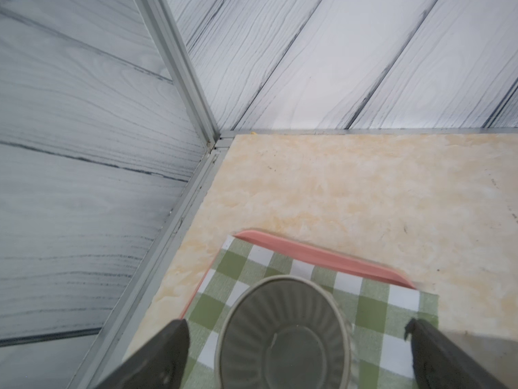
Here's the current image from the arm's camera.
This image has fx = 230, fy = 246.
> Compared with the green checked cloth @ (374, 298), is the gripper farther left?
Yes.
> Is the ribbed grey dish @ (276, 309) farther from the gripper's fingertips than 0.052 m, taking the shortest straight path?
Yes.
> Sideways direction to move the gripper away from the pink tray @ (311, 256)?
Left.
